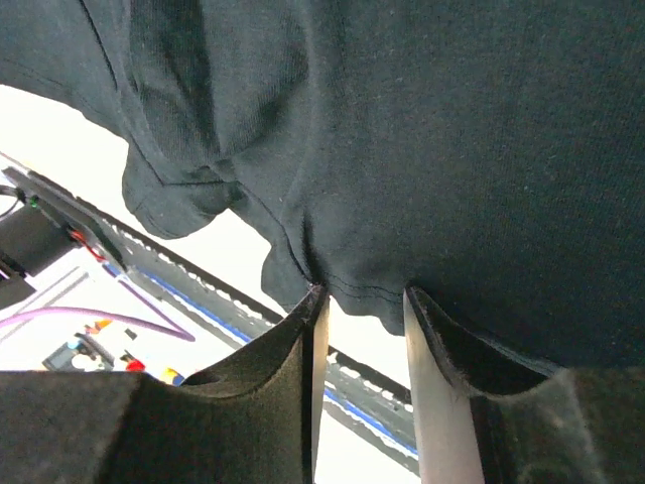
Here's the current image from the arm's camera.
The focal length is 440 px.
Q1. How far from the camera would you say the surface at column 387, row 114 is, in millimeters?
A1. 95

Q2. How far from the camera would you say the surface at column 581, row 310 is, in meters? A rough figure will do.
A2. 0.10

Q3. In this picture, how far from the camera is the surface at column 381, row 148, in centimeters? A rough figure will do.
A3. 10

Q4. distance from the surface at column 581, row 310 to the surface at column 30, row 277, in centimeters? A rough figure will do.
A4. 52

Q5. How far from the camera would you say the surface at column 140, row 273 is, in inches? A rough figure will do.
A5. 18

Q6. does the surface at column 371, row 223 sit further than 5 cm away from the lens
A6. Yes.

